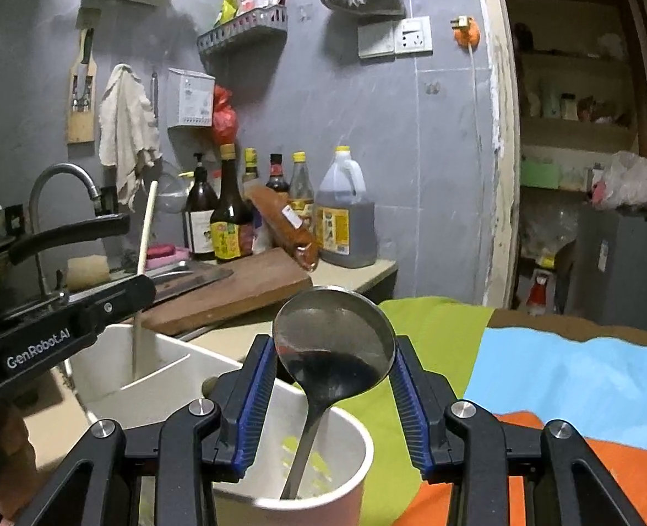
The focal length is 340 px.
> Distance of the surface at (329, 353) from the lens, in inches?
around 4.3 in
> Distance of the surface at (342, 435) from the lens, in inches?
around 4.5 in
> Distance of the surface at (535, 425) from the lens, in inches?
around 8.4 in
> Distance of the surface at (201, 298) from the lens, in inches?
around 19.0 in
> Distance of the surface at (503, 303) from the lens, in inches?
around 25.6 in
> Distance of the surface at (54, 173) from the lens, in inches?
around 16.6 in
